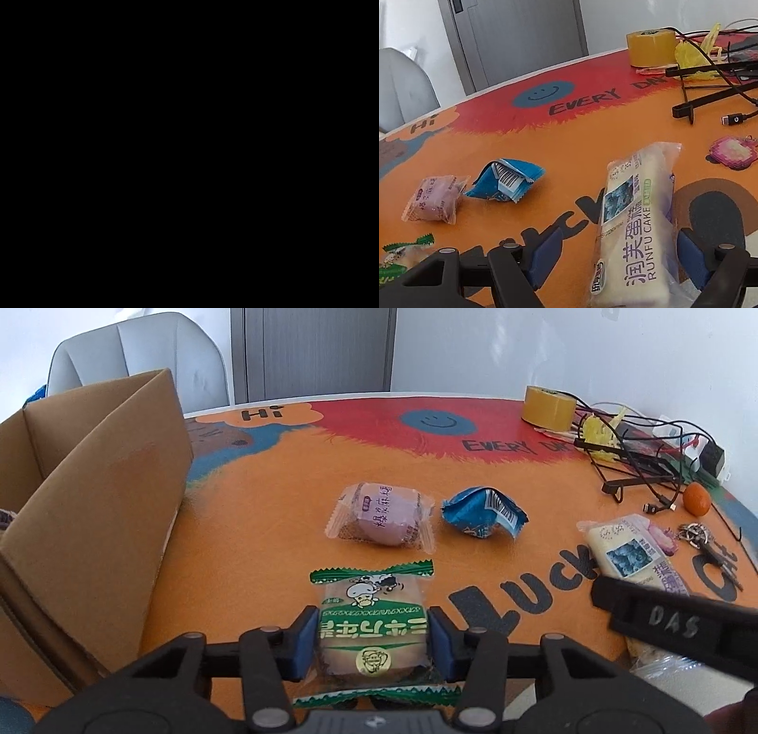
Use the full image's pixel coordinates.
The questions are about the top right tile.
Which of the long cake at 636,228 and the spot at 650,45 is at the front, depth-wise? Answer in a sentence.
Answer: That's the long cake at 636,228.
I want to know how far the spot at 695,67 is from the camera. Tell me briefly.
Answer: Roughly 35.2 centimetres from the viewpoint.
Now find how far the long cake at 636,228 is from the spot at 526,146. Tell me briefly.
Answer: About 20.3 centimetres apart.
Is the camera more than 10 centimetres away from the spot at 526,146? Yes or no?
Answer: yes
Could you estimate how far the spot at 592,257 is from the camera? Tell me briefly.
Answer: Approximately 17.4 centimetres.
